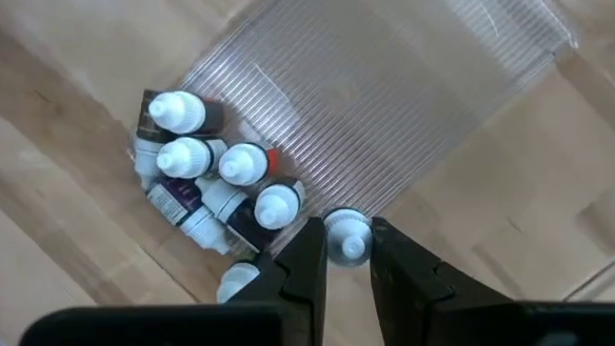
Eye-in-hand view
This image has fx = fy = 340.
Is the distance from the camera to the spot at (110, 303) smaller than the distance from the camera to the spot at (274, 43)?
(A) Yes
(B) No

B

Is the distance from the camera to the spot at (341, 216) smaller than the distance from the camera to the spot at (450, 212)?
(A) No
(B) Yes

B

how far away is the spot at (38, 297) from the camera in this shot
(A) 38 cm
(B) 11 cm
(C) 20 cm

C

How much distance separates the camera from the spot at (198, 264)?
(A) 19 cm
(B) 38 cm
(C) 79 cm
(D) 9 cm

A

